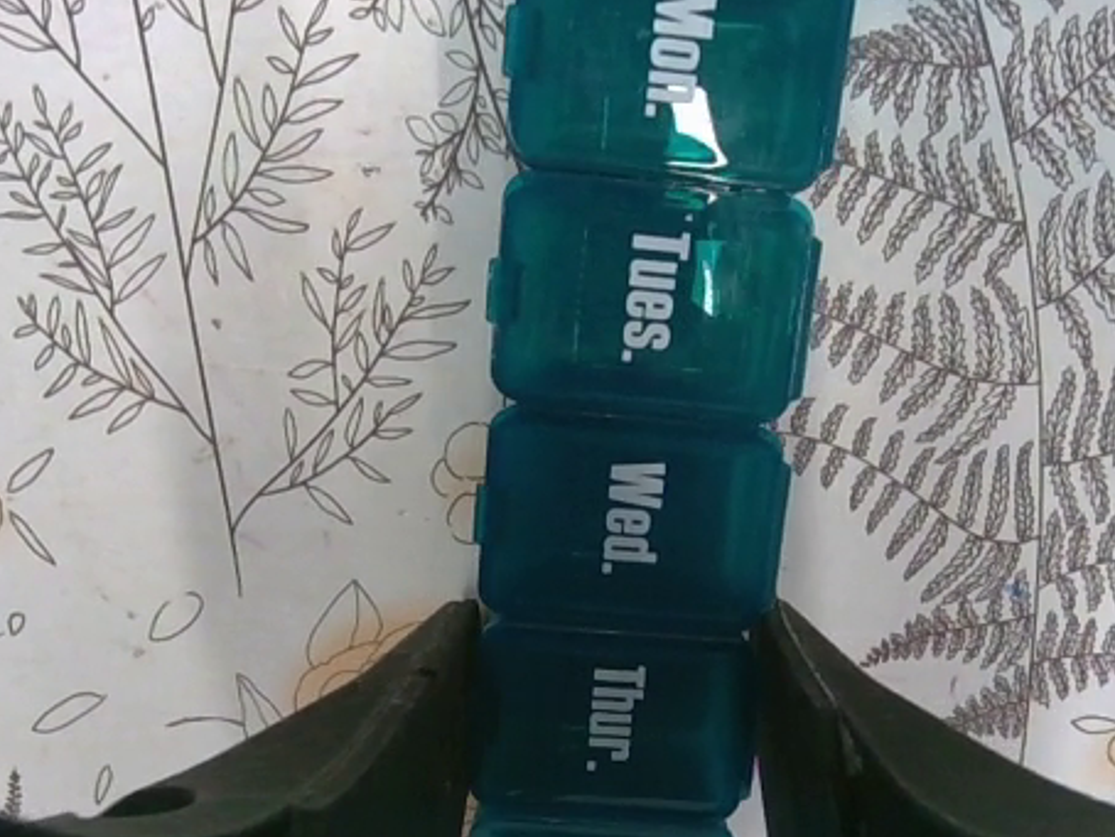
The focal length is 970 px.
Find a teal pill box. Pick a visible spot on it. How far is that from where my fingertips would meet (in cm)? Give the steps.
Where the fingertips would meet: at (615, 621), depth ≈ 14.9 cm
Teal pill box: at (649, 300), depth ≈ 11.9 cm
Ahead = object depth − fingertip depth = 11.9 − 14.9 = -3.0 cm
Right of the fingertips ≈ 0.4 cm
Down from the fingertips ≈ -4.3 cm
Distance = √(ahead² + right² + down²) = √((-3.0)² + 0.4² + (-4.3)²) = 5.3 cm
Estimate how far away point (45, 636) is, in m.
0.150
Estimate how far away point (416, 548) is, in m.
0.150
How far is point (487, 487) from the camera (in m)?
0.125
